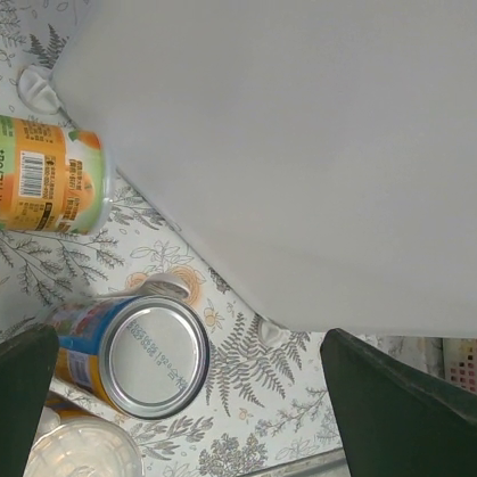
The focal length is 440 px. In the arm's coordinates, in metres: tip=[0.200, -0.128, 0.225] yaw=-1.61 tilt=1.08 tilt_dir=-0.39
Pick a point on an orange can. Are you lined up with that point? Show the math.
Orange can: pixel (39, 171)
Where the gripper would land if it went straight down: (95, 330)
Gap right in the picture ≈ -0.017 m
Gap up in the picture ≈ 0.096 m
Picture right, in the arm's axes = (cos(yaw), sin(yaw)) = (cos(-1.61), sin(-1.61)) = (-0.039, -0.999)
Picture up, in the arm's axes = (-sin(yaw), cos(yaw)) = (0.999, -0.039)
Move = gap right · picture right + gap up · picture up = -0.017 · (-0.039, -0.999) + 0.096 · (0.999, -0.039) = (0.097, 0.013) m
Target = tip + move = (0.200, -0.128) + (0.097, 0.013) = (0.297, -0.115) m
Length of the move = √(0.097² + 0.013²) = 0.098 m
Lined up (within 0.02 m)? 0.098 ≥ 0.02, so no
